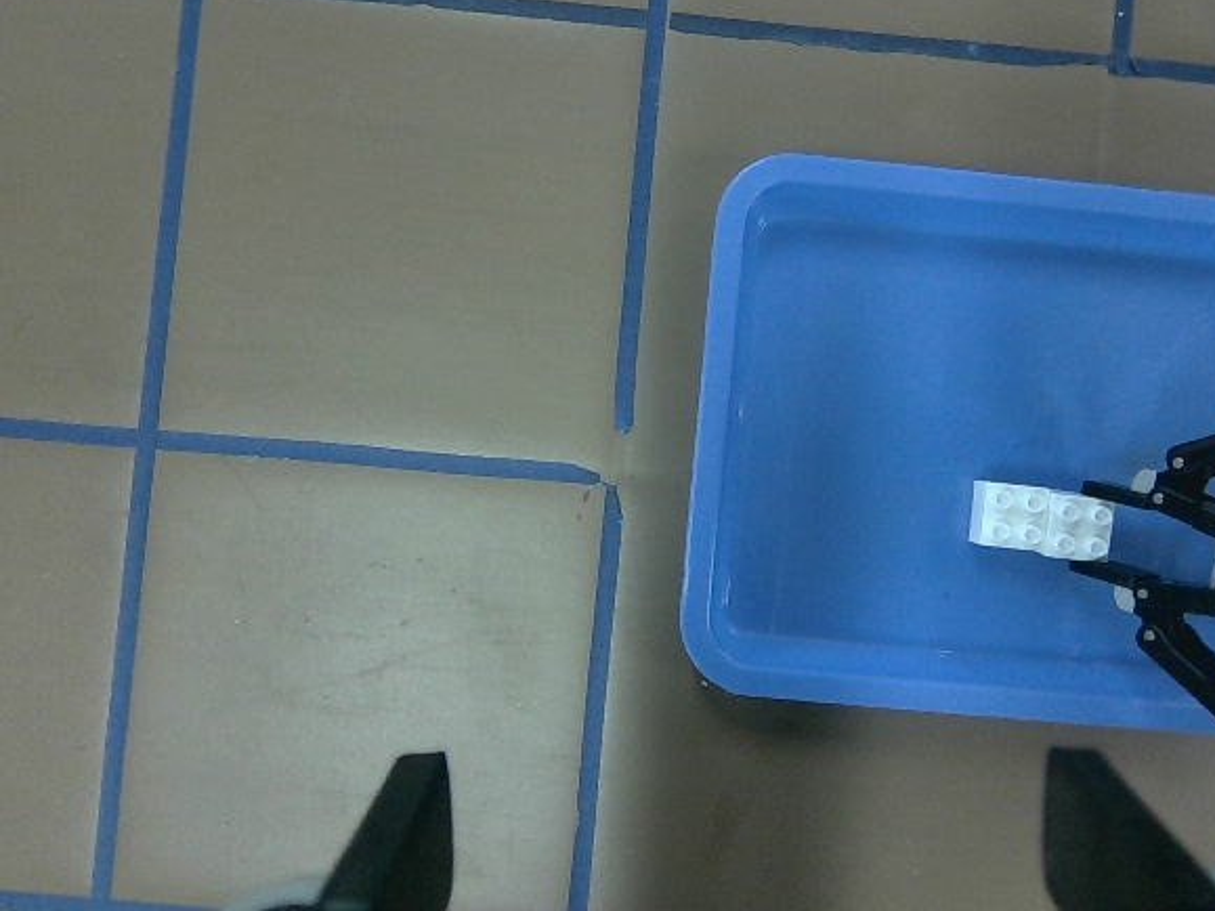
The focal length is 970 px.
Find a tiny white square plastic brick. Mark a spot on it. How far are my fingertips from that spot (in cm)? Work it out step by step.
Where the fingertips would meet: at (752, 759), depth ≈ 16.0 cm
Tiny white square plastic brick: at (1018, 517), depth ≈ 48.8 cm
Ahead = object depth - fingertip depth = 48.8 - 16.0 = 32.8 cm
Right of the fingertips ≈ 15.8 cm
Down from the fingertips ≈ -0.2 cm
Total distance = √(ahead² + right² + down²) = √(32.8² + 15.8² + (-0.2)²) = 36.4 cm
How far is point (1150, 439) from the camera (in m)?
0.511
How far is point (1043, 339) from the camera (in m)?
0.511
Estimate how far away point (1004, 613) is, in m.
0.507
